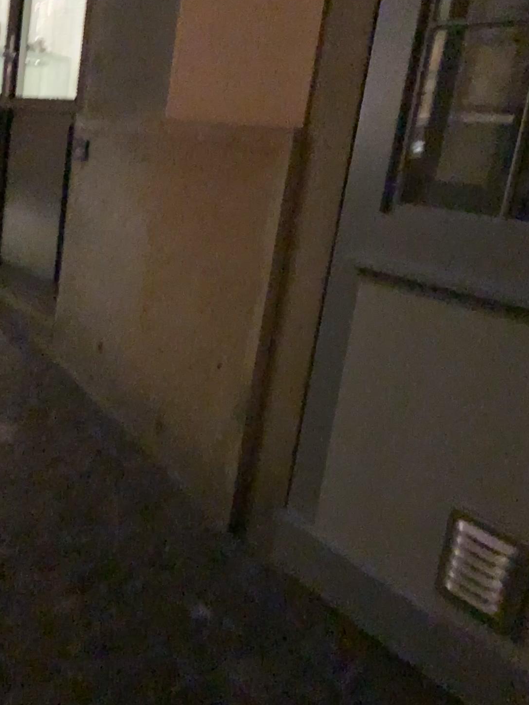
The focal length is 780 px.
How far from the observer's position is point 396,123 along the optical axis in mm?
1771

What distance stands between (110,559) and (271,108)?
1234 mm

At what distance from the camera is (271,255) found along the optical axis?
6.64ft

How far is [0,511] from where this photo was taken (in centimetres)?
207

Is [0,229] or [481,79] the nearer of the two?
[481,79]

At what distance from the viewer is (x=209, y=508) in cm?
223

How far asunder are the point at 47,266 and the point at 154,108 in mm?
1039

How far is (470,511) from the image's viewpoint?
62.1 inches

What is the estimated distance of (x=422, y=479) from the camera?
167 centimetres

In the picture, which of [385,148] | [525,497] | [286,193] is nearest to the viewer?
[525,497]

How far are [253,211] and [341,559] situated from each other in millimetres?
919

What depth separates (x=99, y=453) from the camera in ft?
8.12

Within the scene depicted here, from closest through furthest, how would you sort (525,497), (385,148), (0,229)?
(525,497), (385,148), (0,229)

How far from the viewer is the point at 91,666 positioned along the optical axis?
5.33 ft

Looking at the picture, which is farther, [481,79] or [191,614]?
[191,614]

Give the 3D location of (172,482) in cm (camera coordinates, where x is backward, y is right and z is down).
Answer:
(-239, -28, 40)

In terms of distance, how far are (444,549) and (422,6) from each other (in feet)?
3.86

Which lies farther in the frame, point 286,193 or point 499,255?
point 286,193

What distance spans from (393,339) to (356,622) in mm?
667

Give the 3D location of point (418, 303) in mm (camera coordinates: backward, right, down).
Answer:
(-1673, 329, -105)

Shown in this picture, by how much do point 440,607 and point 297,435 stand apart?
1.83 feet

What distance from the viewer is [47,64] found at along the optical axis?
11.5 ft

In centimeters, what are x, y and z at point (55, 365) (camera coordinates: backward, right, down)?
(-306, -82, 5)
